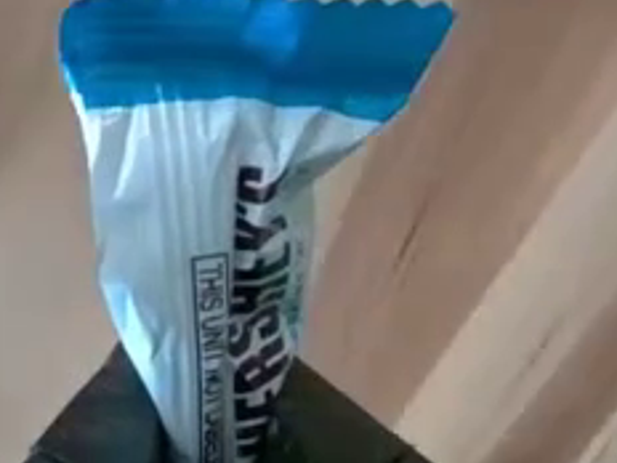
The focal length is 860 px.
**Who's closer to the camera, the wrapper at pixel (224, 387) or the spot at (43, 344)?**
the wrapper at pixel (224, 387)

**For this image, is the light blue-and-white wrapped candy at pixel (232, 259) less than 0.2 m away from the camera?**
yep

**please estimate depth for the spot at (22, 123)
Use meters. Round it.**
roughly 0.18 m

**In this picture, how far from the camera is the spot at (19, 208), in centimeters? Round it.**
roughly 19 cm

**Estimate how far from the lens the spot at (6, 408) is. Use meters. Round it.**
roughly 0.20 m

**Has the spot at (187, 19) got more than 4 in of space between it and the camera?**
nope

